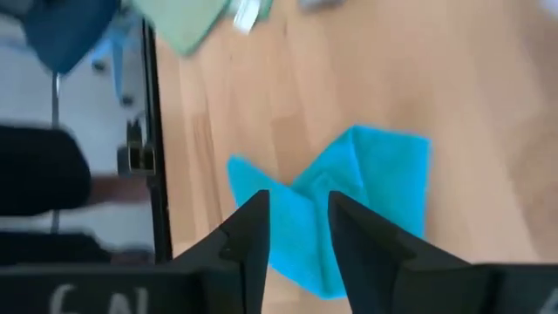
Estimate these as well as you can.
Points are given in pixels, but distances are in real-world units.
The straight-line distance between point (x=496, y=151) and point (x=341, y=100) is 17 centimeters.
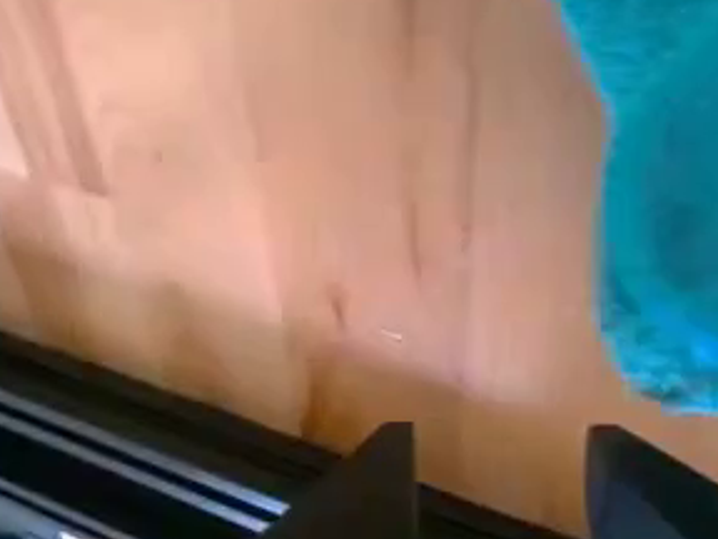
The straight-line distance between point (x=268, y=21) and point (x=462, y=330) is 7 centimeters.
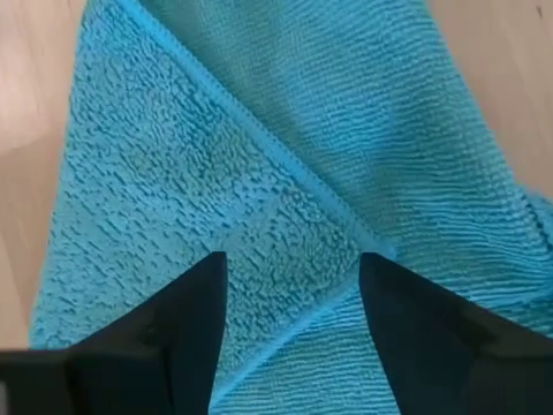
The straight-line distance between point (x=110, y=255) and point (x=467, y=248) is 12 centimeters.
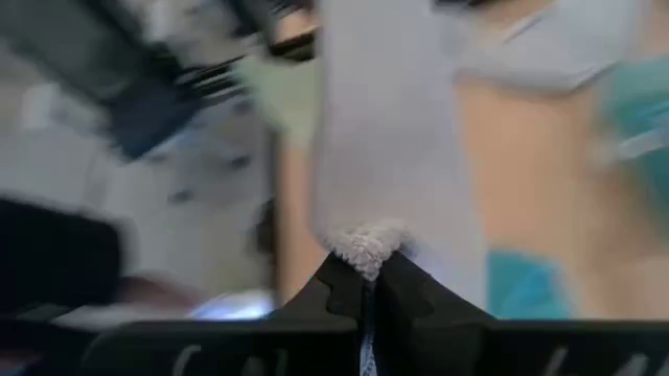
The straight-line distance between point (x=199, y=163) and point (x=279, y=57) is 142 centimeters.
